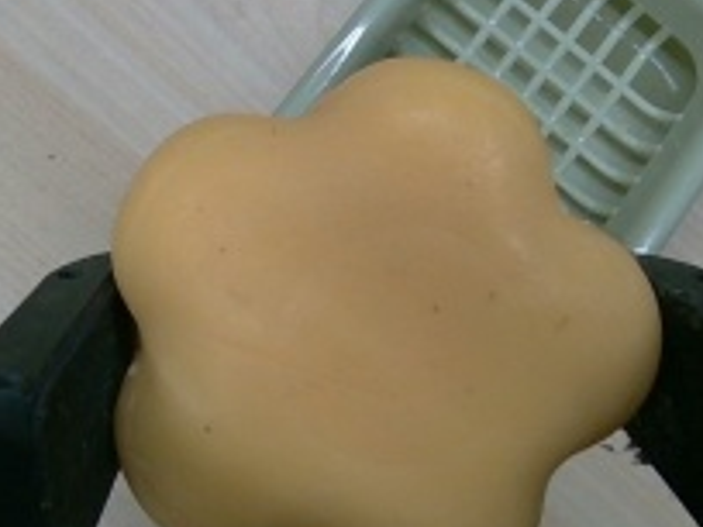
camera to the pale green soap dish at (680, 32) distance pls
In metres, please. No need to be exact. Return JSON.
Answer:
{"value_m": 0.19}
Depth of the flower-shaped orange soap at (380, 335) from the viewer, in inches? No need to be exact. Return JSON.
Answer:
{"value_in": 3}
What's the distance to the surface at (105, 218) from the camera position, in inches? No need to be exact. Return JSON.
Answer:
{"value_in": 7}
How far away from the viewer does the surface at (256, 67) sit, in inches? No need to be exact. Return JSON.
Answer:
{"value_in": 7}
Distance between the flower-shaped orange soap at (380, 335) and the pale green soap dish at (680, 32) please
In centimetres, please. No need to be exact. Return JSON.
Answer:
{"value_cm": 15}
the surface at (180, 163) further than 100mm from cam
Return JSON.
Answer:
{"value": false}
